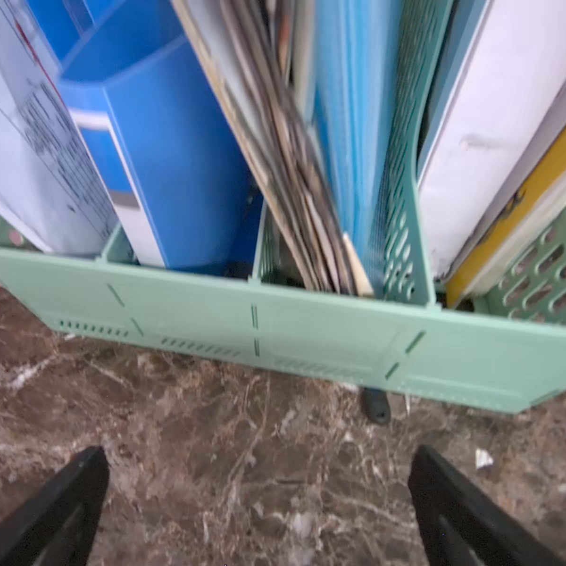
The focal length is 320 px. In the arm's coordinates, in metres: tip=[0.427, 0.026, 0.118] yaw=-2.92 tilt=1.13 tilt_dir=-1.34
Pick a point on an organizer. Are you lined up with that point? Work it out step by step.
Organizer: at (524, 333)
Going straight down, the gripper lands at: (255, 499)
Error right in the picture ≈ 0.113 m
Error up in the picture ≈ 0.047 m
Picture right, in the arm's axes = (cos(yaw), sin(yaw)) = (cos(-2.92), sin(-2.92)) = (-0.976, -0.220)
Picture up, in the arm's axes = (-sin(yaw), cos(yaw)) = (0.220, -0.976)
Move = error right * picture right + error up * picture up = 0.113 * (-0.976, -0.220) + 0.047 * (0.220, -0.976) = (-0.100, -0.071) m
Goal = tip + move = (0.427, 0.026) + (-0.100, -0.071) = (0.327, -0.045) m
Length of the move = sqrt((-0.100)^2 + (-0.071)^2) = 0.123 m
Lined up (within 0.02 m)? 0.123 >= 0.02, so no
